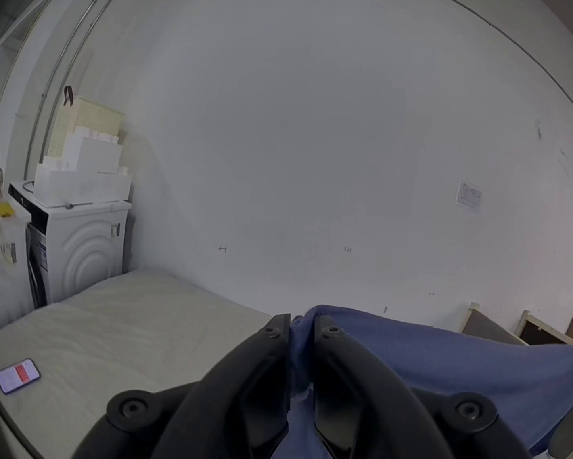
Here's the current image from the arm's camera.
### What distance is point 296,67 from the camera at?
Approx. 106.6 centimeters

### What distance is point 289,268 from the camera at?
Approx. 120.7 centimeters

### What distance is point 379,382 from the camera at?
Approx. 5.6 centimeters

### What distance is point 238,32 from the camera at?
Approx. 105.3 centimeters

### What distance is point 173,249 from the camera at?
Approx. 124.9 centimeters

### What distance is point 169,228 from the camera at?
Approx. 123.7 centimeters

